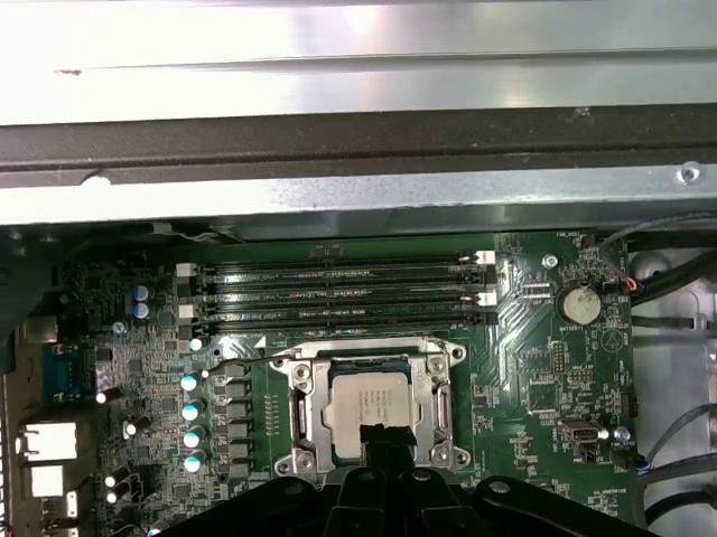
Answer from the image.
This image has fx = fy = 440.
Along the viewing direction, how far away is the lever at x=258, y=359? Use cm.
Approximately 23 centimeters.
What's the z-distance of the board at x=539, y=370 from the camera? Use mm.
That's 236 millimeters.
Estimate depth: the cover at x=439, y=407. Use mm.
About 227 millimeters from the camera.
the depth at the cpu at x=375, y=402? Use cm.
That's 22 centimeters.
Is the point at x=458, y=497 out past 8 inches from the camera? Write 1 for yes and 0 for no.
0
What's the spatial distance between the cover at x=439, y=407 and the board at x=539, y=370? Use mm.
Looks like 58 millimeters.
